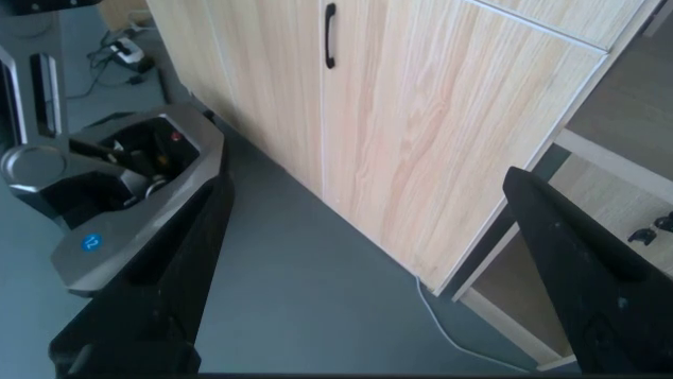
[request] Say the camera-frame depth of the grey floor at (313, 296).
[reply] Around 98.2 cm.
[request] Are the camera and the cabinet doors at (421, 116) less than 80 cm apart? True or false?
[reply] True.
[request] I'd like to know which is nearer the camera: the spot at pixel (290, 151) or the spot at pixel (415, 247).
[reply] The spot at pixel (415, 247).
